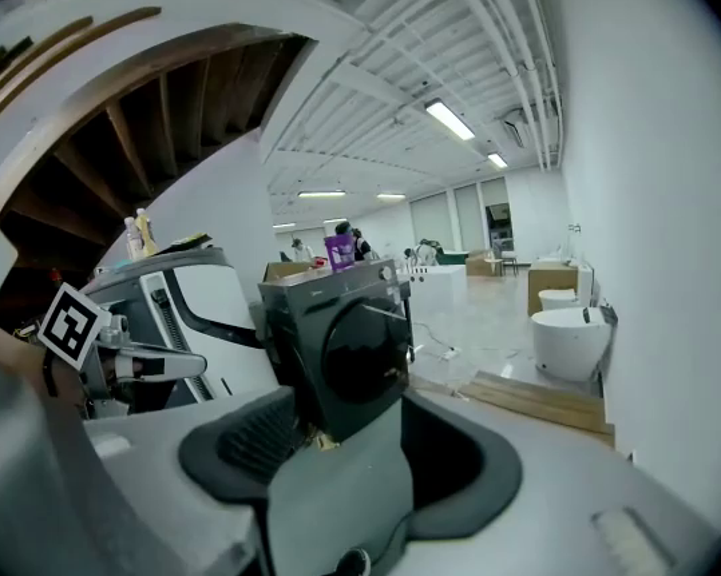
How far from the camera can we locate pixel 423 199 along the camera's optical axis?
5.408 metres

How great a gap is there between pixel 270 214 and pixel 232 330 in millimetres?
1676

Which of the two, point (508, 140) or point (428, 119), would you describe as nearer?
point (428, 119)

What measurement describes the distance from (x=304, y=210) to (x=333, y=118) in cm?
310.4

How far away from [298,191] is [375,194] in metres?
2.073

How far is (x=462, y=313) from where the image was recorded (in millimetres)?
2861

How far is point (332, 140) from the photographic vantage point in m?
2.575

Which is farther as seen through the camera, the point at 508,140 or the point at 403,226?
the point at 403,226

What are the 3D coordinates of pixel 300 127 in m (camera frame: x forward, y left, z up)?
(2.065, 0.723, 2.015)

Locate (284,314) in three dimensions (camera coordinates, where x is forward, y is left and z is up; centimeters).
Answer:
(77.5, 30.7, -10.8)

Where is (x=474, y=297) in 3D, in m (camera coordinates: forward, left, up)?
(3.357, -2.026, -0.162)

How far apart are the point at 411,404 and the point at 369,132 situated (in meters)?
3.272

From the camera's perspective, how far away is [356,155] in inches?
128.87

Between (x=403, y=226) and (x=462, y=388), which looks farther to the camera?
(x=403, y=226)

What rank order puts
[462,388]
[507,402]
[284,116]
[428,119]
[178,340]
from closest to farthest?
[178,340] < [507,402] < [462,388] < [284,116] < [428,119]

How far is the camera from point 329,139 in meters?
2.517

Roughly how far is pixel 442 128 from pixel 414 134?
0.571 metres

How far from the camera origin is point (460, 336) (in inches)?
88.04

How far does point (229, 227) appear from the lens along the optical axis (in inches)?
65.78

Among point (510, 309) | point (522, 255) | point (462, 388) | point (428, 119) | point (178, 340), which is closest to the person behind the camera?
point (178, 340)

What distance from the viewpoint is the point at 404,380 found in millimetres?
1132

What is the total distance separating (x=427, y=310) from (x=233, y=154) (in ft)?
11.058

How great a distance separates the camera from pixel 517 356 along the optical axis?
1.602 m
